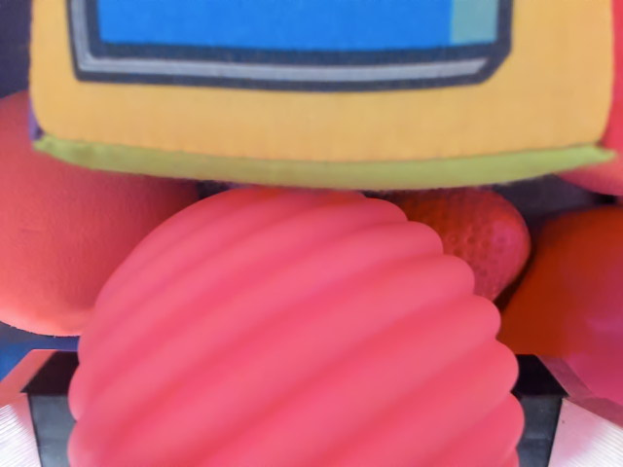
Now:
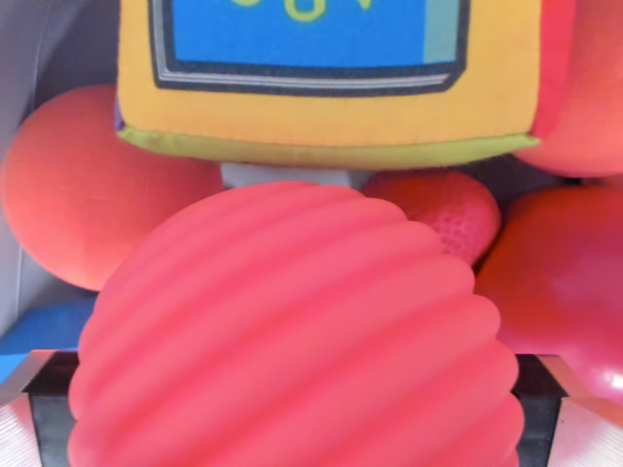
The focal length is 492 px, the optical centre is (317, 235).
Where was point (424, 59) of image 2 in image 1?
[452, 39]
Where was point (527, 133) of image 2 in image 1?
[597, 144]
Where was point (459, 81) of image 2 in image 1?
[501, 69]
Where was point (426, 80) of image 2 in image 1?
[455, 68]
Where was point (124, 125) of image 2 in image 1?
[40, 132]
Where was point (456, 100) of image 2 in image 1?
[497, 97]
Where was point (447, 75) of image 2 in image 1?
[483, 61]
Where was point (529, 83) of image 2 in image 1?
[601, 72]
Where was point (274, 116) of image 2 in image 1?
[241, 119]
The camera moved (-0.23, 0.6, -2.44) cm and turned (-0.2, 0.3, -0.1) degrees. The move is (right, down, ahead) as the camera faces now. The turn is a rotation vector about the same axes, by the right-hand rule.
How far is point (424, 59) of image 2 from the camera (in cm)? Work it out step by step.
Same point in image 1: (452, 39)
Lens distortion: small
Without the rotation = (452, 39) rotated by (0.2, -0.3, 0.1) degrees = (450, 38)
Disparity in x = 450 − 424 = 26 px
Pixels from centre = 450 − 317 = 133 px
Depth = (focal length × move right − pixels from centre × move ahead) / disparity = (492 × (-0.23) − 133 × (-2.44)) / 26 = (-113.16 − (-324.52)) / 26 = 211.36 / 26 = 8.1 cm
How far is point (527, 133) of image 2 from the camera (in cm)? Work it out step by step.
Same point in image 1: (597, 144)
Lens distortion: small
Without the rotation = (597, 144) rotated by (0.2, -0.3, 0.1) degrees = (594, 143)
Disparity in x = 594 − 527 = 67 px
Pixels from centre = 594 − 317 = 277 px
Depth = (focal length × move right − pixels from centre × move ahead) / disparity = (492 × (-0.23) − 277 × (-2.44)) / 67 = (-113.16 − (-675.88)) / 67 = 562.72 / 67 = 8.4 cm
